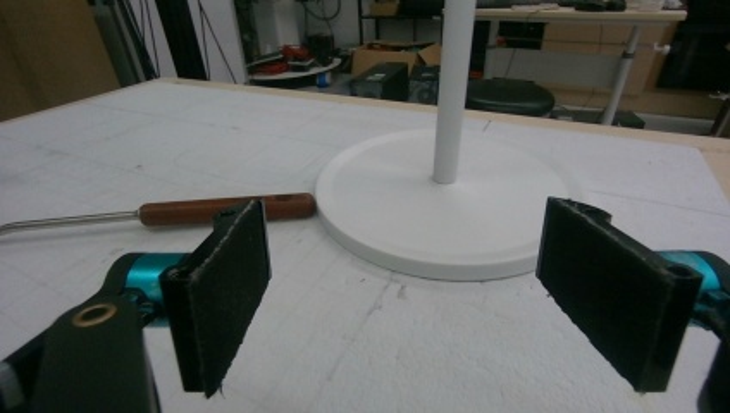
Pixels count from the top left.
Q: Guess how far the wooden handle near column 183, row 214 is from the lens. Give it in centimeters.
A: It's 26.9 centimeters away.
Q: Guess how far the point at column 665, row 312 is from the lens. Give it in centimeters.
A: It's 6.2 centimeters away.
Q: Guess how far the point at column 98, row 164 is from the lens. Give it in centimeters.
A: It's 38.3 centimeters away.
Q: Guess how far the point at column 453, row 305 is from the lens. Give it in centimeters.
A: It's 20.5 centimeters away.
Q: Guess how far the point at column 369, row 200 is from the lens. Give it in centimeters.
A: It's 27.9 centimeters away.
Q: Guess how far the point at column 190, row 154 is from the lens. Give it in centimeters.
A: It's 39.2 centimeters away.
